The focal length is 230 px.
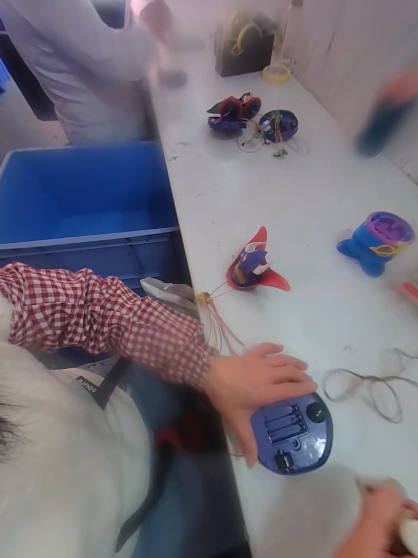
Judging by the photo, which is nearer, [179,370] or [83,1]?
[179,370]

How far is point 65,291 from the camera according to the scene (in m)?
0.276

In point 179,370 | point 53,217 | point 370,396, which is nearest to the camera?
point 179,370

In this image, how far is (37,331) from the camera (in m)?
0.253

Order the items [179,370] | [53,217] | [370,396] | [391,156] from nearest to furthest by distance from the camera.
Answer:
[179,370] → [370,396] → [391,156] → [53,217]

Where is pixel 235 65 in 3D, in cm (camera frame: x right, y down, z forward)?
(10.0, -80.1, 88.3)

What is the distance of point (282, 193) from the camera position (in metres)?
0.683

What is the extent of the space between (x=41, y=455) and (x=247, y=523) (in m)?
0.249

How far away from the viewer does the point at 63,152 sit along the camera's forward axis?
2.583 ft

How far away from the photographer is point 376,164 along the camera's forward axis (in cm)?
62.3

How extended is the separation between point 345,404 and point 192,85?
1036 mm

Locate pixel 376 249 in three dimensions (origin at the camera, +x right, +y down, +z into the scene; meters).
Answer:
(0.300, -0.052, 0.421)

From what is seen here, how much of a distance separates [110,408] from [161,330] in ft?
0.528

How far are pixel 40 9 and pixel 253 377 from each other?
0.903m

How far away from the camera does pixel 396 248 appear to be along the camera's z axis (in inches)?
15.94

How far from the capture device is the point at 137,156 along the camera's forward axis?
800 millimetres

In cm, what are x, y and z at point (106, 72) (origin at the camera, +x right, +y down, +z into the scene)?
(-29.0, -58.2, 66.3)

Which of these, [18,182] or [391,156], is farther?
[18,182]

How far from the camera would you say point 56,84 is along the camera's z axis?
2.284ft

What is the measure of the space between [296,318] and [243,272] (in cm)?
13.1

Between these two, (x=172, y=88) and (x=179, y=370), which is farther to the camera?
(x=172, y=88)

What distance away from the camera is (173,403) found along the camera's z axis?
1.747 feet

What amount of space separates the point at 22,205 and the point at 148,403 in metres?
0.873
